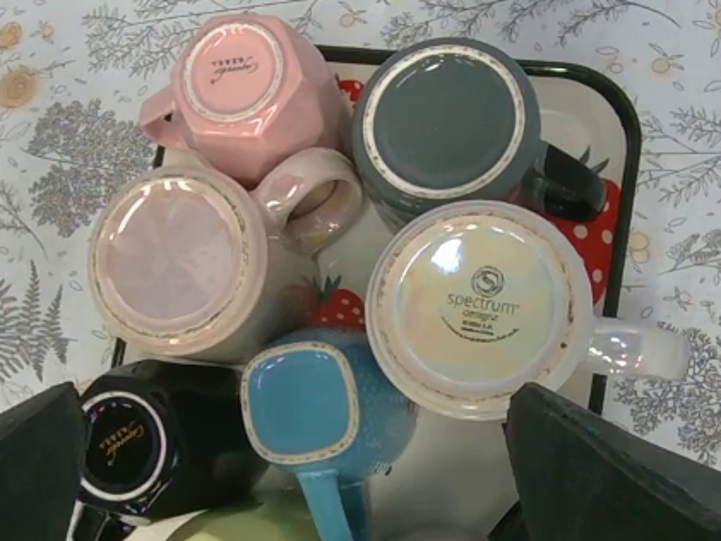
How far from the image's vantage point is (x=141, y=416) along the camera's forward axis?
0.309m

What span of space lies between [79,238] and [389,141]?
0.226 m

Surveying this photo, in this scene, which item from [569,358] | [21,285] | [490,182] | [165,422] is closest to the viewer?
[569,358]

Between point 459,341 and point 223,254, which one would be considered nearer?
point 459,341

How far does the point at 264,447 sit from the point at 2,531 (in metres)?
0.207

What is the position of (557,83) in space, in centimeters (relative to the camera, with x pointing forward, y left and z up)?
(41.1, -10.4, 10.0)

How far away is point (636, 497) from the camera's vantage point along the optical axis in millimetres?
94

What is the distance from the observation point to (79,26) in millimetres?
483

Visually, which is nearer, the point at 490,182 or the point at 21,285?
the point at 490,182

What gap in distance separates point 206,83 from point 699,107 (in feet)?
0.851

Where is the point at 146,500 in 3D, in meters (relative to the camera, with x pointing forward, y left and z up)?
(0.302, 0.091, -0.097)

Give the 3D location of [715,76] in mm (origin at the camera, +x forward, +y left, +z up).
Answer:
(412, -186, 102)

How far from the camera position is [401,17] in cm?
44.7

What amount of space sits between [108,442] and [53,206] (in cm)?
21.0

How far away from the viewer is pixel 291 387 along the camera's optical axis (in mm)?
308

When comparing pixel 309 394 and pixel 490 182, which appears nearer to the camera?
pixel 309 394

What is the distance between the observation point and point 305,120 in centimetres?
33.7

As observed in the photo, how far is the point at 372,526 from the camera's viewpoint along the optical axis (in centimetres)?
39.2

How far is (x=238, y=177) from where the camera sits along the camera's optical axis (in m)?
0.350

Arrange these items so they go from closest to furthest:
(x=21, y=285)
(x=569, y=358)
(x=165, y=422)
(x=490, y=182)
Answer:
(x=569, y=358), (x=165, y=422), (x=490, y=182), (x=21, y=285)

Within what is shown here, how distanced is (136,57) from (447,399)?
318 millimetres

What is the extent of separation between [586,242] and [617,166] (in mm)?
42

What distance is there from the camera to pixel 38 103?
47.7 centimetres
